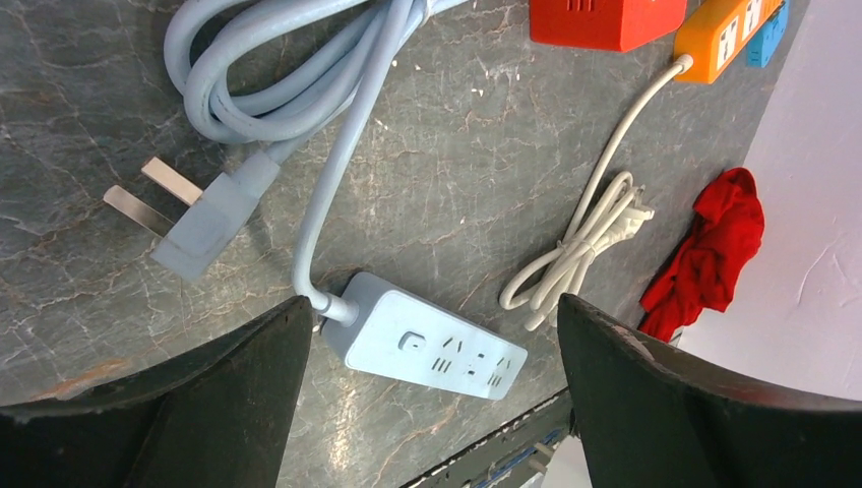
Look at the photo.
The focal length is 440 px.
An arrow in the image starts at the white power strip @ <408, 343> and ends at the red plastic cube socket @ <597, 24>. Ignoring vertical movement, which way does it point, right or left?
right
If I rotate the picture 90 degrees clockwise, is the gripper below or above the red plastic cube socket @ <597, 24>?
above
